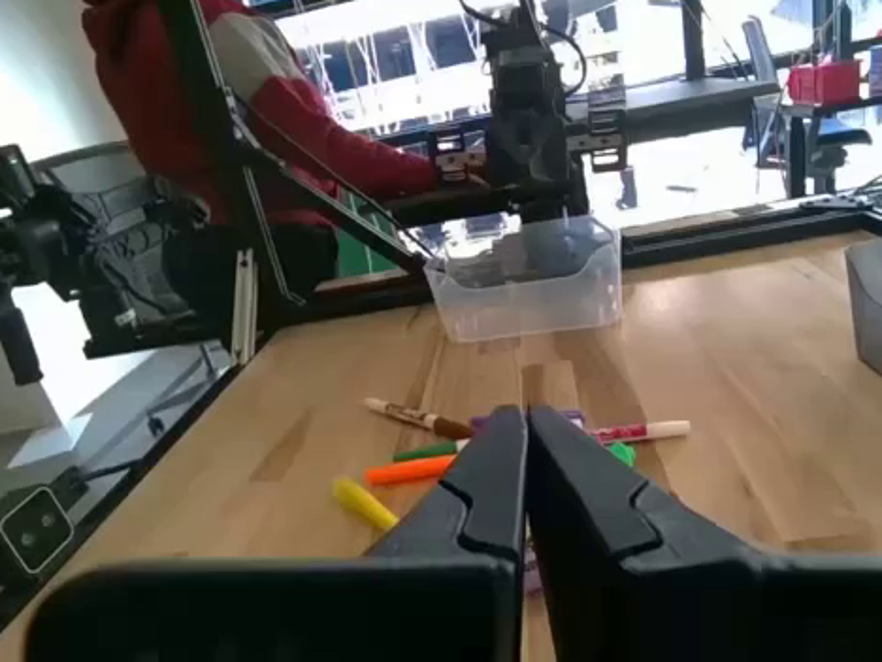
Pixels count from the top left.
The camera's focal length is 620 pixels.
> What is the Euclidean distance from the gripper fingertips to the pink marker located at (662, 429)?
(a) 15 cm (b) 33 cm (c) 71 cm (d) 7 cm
(b)
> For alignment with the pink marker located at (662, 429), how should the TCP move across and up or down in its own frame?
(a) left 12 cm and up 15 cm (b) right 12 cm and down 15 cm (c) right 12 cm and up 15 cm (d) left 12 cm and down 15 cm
(b)
